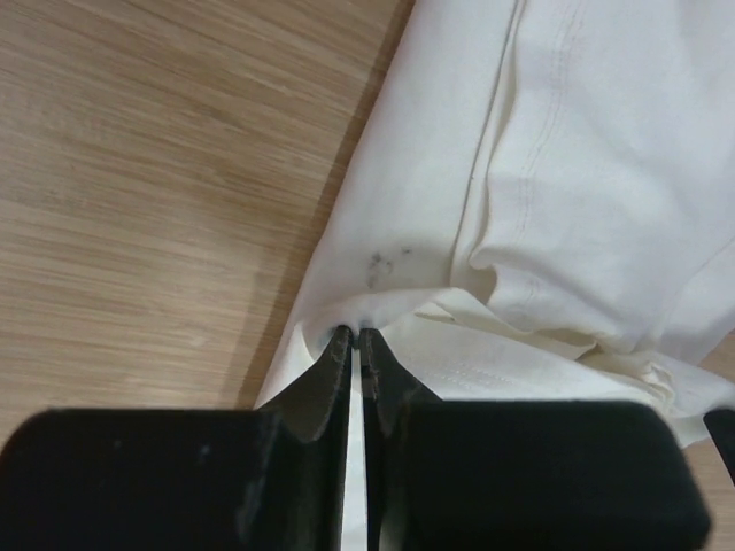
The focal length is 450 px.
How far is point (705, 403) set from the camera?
221mm

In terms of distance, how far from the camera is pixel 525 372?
0.647ft

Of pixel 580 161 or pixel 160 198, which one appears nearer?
pixel 160 198

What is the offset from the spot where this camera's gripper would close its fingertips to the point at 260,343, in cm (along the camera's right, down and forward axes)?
(-4.1, 0.9, 3.6)

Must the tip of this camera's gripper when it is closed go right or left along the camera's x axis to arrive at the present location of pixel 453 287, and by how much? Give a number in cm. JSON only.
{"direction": "right", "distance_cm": 3.7}

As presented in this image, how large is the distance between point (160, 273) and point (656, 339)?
0.237 meters

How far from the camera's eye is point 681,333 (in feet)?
0.769

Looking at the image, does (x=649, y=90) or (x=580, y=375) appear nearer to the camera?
(x=649, y=90)

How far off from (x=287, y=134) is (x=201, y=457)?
128 millimetres

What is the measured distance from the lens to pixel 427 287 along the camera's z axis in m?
0.186

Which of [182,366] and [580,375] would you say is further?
[580,375]

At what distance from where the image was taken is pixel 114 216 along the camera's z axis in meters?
0.143

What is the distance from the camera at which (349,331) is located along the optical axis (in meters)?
0.151

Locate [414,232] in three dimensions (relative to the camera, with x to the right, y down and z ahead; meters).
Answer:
(0.018, -0.018, 0.175)

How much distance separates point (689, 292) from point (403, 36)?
0.187m

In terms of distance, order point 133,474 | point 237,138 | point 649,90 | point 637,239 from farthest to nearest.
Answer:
1. point 637,239
2. point 649,90
3. point 237,138
4. point 133,474

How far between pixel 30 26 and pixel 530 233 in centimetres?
17.2

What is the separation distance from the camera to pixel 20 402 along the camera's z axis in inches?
6.68

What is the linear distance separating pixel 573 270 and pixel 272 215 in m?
0.130

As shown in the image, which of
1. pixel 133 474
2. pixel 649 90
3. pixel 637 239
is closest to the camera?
pixel 133 474

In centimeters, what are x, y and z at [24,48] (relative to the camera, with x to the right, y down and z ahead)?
(-8.9, -5.9, 11.6)

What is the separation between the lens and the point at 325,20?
0.427ft

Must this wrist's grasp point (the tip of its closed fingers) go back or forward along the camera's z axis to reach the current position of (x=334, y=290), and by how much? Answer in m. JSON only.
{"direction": "forward", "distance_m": 0.028}

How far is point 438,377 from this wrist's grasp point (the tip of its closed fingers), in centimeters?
5.9

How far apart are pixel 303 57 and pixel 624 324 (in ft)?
0.628

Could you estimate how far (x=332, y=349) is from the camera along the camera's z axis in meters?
0.119

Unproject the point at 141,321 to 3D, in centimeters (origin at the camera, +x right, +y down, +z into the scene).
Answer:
(-8.4, 1.6, 16.6)
